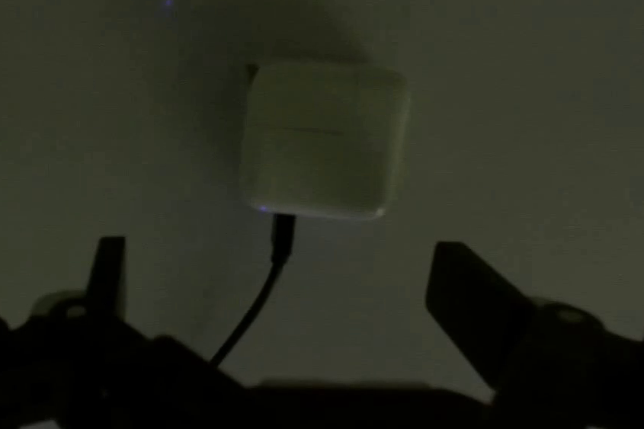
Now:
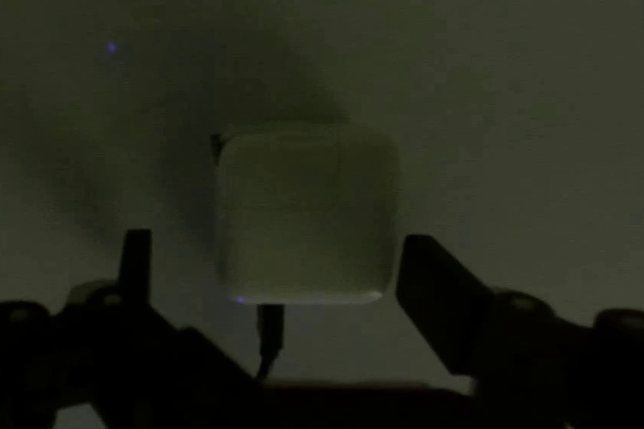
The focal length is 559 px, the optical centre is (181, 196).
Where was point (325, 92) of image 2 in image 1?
[355, 42]
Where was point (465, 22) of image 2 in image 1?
out of view
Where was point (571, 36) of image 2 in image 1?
out of view
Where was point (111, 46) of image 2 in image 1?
[167, 6]
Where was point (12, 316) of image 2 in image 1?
on the gripper
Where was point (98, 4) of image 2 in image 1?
out of view
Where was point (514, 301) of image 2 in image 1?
on the gripper
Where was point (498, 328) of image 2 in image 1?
on the gripper
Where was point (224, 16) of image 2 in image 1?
out of view
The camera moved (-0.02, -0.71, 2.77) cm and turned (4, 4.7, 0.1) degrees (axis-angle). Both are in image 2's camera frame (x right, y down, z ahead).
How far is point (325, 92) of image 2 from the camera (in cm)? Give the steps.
In image 1: (355, 42)
Lens distortion: small
Corrected for the turn = (355, 42) rotated by (-4, -4.7, -0.1) degrees = (303, 86)
Shift in x = 303 - 325 = -22 px
Pixels from centre = 303 - 181 = 122 px
Depth = (focal length * move right - pixels from centre * move ahead) / shift = (559 * (-0.02) - 122 * 2.77) / (-22) = (-11.18 - 337.94) / (-22) = -349.12 / (-22) = 15.9 cm
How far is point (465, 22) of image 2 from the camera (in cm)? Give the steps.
In image 1: out of view, so can't triangulate
Depth by eye ≈ 15.5 cm
